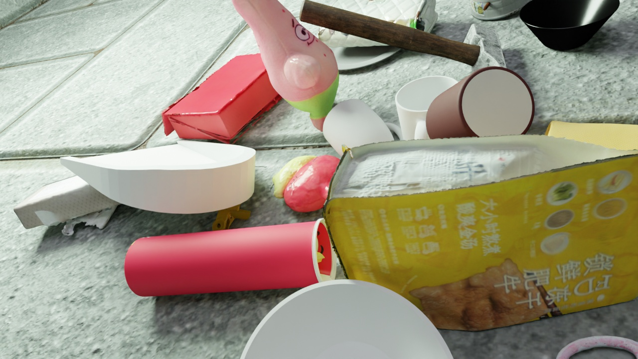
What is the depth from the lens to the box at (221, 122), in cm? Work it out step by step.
Opposite edges: (186, 93), (248, 217)
Physical size across the line of sight ≈ 26.6 cm
Size in the image = √((248 − 186)² + (217 − 93)²) = 139 px
Focal length ≈ 460 px
Distance = focal length × physical size ÷ size in the image = 460 × 26.6 ÷ 139 = 88.0 cm
